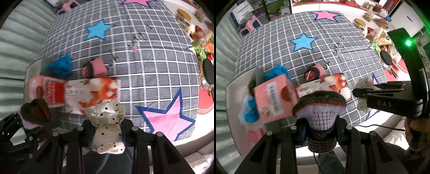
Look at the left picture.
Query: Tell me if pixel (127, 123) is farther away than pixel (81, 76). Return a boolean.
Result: False
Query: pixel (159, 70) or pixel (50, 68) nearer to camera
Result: Pixel (159, 70)
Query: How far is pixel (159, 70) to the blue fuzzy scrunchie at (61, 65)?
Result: 0.326 metres
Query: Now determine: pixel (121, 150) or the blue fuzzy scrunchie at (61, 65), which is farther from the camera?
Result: The blue fuzzy scrunchie at (61, 65)
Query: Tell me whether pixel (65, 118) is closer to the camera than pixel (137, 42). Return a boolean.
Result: False
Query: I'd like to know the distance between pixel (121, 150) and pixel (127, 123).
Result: 0.036 metres
